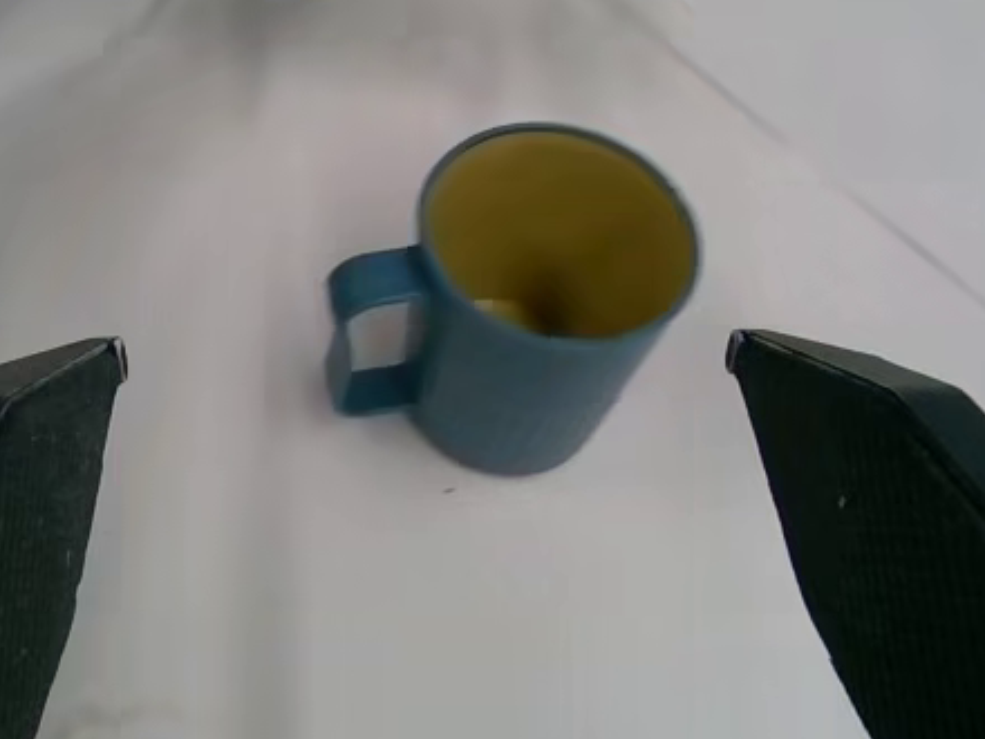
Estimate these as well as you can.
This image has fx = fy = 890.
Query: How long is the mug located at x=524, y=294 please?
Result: about 110 millimetres
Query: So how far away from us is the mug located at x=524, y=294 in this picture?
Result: about 308 millimetres
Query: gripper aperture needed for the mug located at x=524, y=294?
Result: about 72 millimetres
